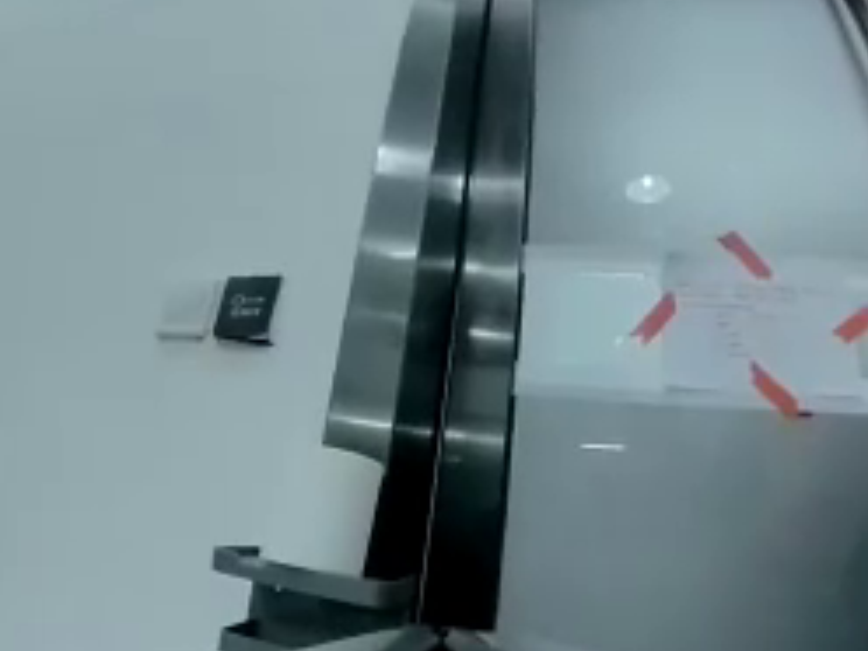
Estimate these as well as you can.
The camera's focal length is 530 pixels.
Measured across, the white toilet paper roll comes to 3in.
The white toilet paper roll lies at roughly 17in from the camera.
Going straight from the black wall switch plate seen at (250, 299) to the white toilet paper roll seen at (320, 530) covers 14in.
